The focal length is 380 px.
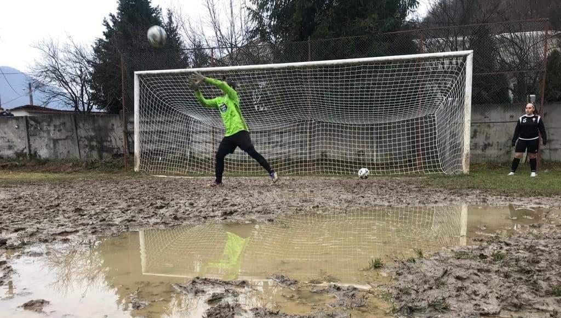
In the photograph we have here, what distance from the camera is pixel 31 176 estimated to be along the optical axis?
1077cm

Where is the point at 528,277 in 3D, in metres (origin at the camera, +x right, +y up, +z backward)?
(1.49, -0.71, -2.27)

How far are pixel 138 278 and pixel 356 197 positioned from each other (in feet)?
12.0

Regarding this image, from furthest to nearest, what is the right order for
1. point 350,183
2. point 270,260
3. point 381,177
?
point 381,177 → point 350,183 → point 270,260

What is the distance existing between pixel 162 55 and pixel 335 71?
16.9 feet

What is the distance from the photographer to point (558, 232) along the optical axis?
3340 mm

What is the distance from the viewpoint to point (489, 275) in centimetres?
231

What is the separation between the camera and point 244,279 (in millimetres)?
2379

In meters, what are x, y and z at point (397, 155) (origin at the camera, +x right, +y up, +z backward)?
(3.14, 0.10, -10.14)

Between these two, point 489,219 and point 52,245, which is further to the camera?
point 489,219

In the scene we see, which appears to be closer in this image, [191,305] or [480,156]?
[191,305]

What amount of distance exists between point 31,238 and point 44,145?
11.4 meters

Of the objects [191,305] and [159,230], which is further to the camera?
[159,230]

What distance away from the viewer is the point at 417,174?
931 centimetres

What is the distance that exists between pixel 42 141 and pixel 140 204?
408 inches

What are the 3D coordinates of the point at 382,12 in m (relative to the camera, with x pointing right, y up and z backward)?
(2.95, 4.22, -10.93)

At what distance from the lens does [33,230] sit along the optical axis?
141 inches

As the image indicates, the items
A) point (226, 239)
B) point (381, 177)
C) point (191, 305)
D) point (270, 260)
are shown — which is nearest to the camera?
point (191, 305)

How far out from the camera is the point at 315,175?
9508mm

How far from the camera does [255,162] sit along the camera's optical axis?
35.6 feet

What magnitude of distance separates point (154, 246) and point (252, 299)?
4.55 ft

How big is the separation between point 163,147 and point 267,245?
860 centimetres

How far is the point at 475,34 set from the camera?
1095 cm
